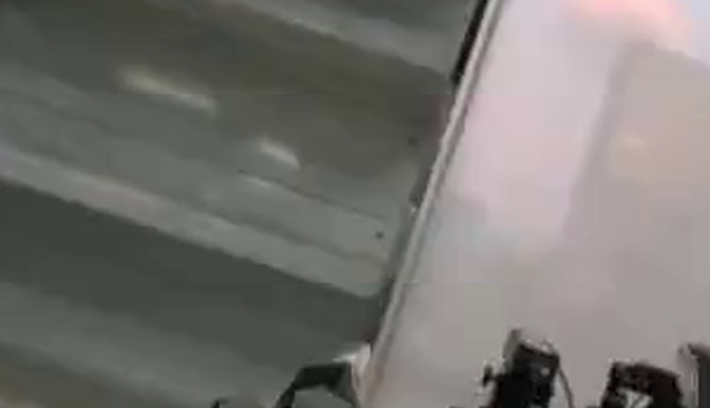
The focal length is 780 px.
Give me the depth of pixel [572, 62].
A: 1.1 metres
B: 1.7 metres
B
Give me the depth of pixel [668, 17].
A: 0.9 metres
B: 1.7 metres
B
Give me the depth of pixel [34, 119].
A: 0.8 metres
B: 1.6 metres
B
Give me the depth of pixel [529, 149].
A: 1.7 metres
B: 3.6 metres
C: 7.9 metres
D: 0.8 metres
A
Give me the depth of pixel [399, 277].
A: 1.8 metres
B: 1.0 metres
B
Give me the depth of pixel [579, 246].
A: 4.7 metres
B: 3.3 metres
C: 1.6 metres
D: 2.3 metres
C
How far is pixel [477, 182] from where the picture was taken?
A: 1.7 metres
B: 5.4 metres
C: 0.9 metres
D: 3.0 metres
A
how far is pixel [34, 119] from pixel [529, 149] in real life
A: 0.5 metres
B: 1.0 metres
B
